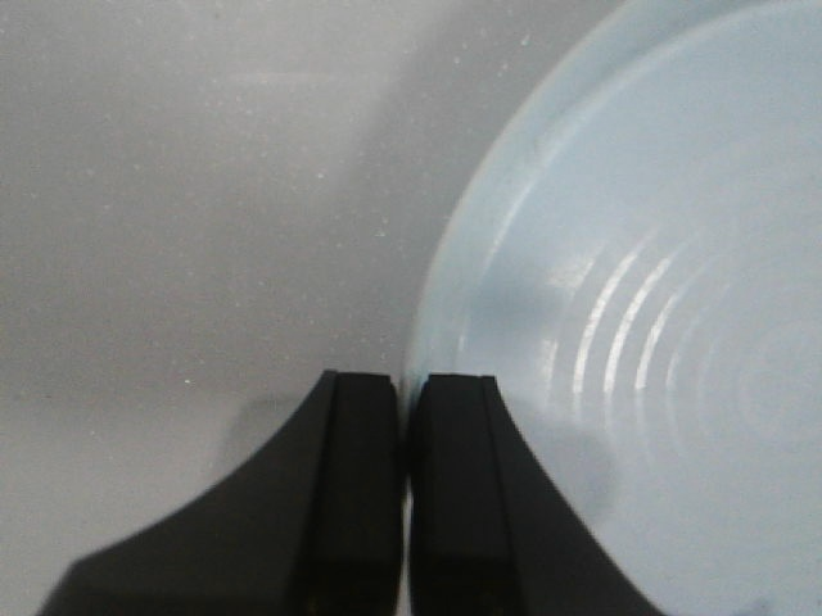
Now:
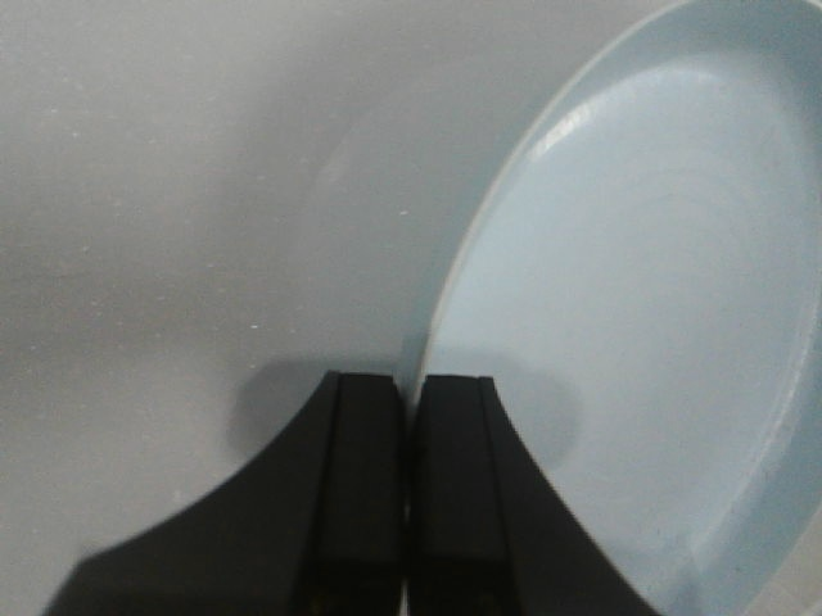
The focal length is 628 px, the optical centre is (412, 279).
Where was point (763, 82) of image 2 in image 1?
out of view
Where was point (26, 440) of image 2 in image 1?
out of view
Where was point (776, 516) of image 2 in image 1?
out of view
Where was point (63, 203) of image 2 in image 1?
out of view
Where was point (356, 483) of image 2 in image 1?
on the gripper
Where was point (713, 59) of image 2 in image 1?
out of view
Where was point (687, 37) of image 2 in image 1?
out of view
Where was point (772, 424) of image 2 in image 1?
out of view
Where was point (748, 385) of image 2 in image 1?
out of view
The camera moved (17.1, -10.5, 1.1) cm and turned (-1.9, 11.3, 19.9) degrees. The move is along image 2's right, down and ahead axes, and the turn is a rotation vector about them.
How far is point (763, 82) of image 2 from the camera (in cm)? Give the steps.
Same point in image 1: out of view, so can't triangulate
Depth by eye ≈ 16.4 cm
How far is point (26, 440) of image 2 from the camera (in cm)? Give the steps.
Same point in image 1: out of view, so can't triangulate
Depth by eye ≈ 14.2 cm
